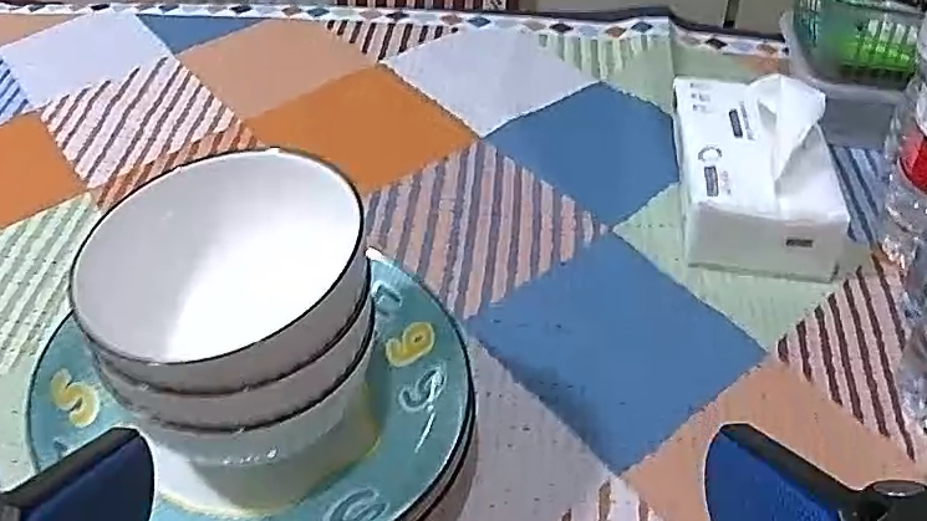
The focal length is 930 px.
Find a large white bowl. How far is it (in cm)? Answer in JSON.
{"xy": [228, 267], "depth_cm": 34.4}
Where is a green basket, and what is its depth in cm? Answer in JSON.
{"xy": [857, 37], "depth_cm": 57.0}
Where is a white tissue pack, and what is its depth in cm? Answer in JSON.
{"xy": [760, 189], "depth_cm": 50.5}
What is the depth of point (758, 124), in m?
0.540
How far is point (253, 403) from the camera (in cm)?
33.1
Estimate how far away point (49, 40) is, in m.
0.752
